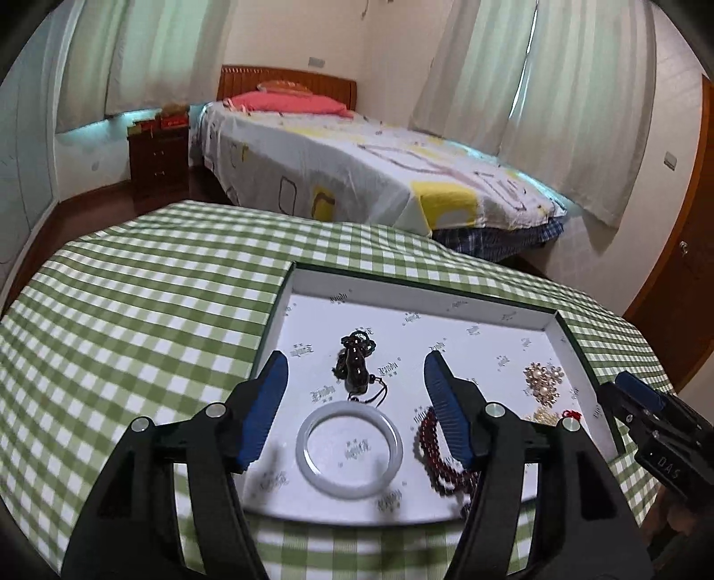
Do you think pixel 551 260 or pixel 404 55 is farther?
pixel 404 55

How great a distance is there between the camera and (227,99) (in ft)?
5.044

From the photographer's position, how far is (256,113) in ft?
4.140

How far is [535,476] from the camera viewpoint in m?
0.148

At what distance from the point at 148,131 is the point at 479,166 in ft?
6.400

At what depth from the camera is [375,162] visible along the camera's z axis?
518 millimetres

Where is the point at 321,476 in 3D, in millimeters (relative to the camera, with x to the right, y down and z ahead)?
(-22, 114, 138)

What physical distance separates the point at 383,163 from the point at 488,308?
383 millimetres

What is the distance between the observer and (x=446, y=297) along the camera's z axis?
27.4 centimetres

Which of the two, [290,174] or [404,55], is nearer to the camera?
[290,174]

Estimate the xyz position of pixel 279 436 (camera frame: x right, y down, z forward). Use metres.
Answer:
(-0.050, 0.096, 0.156)

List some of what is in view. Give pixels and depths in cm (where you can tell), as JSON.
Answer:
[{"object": "gold-and-pearl brooch", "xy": [544, 379], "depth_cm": 22.4}, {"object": "white bangle", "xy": [349, 447]}, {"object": "cord", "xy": [355, 366]}, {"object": "dark nightstand", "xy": [158, 160], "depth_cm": 133.2}]

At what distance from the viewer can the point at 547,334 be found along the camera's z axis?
29.5 centimetres

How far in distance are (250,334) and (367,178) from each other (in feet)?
1.278

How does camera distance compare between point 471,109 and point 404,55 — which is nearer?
point 471,109

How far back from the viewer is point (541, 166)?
48.44 inches

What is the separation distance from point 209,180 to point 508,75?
219.7cm

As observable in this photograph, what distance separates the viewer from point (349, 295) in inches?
10.68
